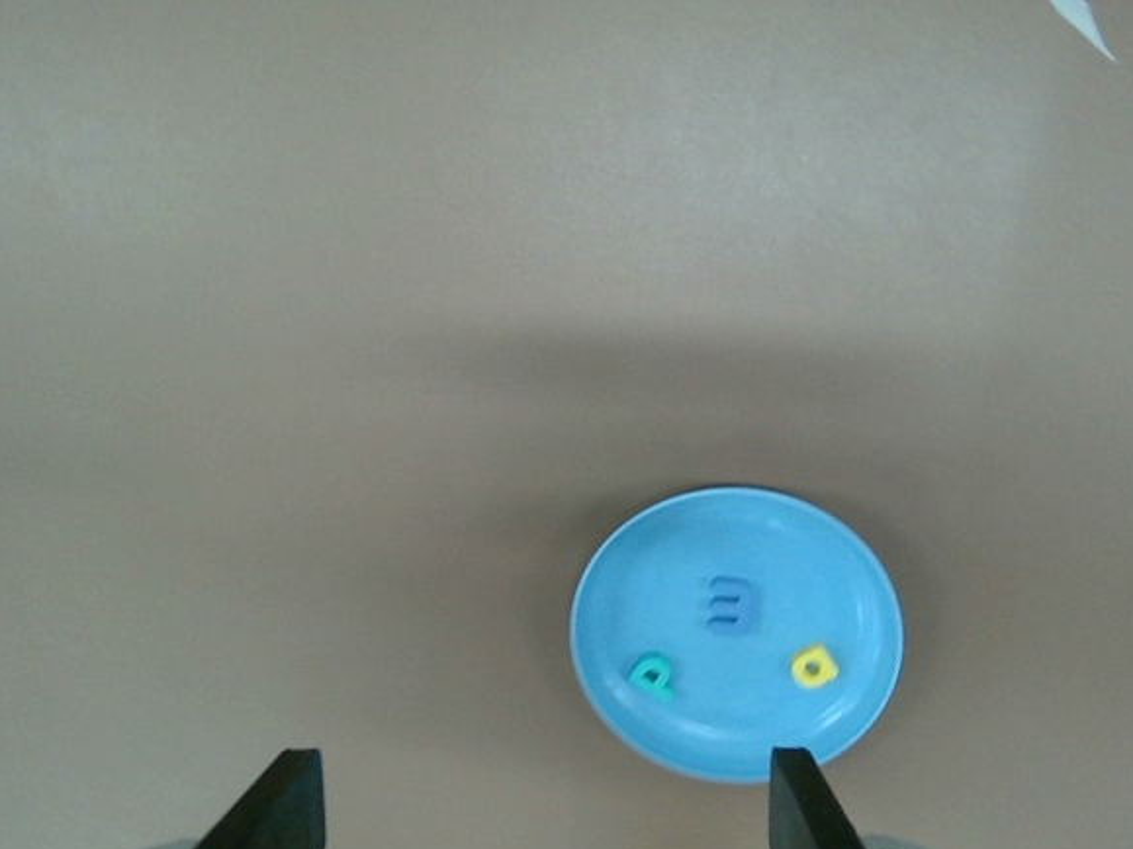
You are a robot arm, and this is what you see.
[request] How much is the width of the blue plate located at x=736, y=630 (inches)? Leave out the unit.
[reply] 7.7
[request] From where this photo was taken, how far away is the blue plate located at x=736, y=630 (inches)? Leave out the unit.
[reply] 18.4
